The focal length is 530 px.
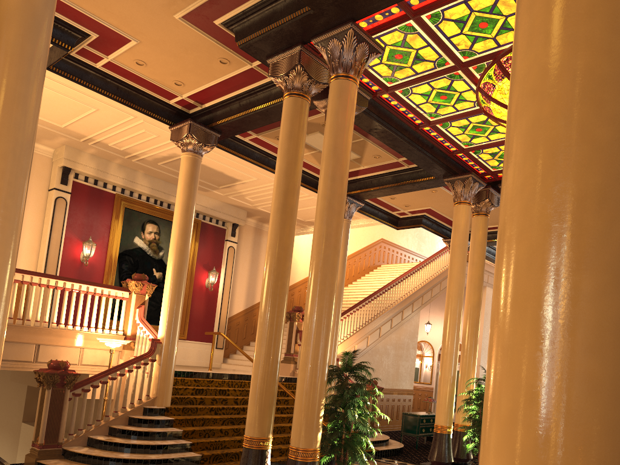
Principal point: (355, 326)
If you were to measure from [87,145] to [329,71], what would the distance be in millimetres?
7786

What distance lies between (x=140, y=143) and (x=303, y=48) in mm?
6246

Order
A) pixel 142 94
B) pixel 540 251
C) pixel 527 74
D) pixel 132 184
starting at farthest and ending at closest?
pixel 132 184, pixel 142 94, pixel 527 74, pixel 540 251

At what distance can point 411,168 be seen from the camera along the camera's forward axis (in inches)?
438

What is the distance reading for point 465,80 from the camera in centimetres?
767

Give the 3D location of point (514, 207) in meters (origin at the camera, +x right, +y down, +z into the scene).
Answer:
(0.33, -0.24, 1.08)

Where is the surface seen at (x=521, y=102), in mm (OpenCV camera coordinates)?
(350, -469, 1103)

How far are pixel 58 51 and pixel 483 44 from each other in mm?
5979

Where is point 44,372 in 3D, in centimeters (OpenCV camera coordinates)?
(-438, 65, 753)

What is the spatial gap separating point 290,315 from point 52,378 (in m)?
6.31

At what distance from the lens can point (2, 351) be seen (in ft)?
12.1

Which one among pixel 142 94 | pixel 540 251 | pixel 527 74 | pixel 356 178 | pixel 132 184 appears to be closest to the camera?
pixel 540 251

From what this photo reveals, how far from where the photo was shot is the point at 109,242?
13104mm

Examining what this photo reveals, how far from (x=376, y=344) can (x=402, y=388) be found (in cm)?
211

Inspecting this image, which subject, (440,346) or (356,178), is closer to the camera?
(356,178)

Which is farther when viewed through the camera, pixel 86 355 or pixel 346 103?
pixel 86 355

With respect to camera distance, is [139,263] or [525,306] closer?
[525,306]

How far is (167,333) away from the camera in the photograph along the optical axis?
9041 mm

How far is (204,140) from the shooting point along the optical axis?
367 inches

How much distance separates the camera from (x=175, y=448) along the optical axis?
8156 mm

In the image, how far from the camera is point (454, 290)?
1042 cm

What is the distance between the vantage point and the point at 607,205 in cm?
97

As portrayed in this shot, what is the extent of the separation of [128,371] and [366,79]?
5.88 m
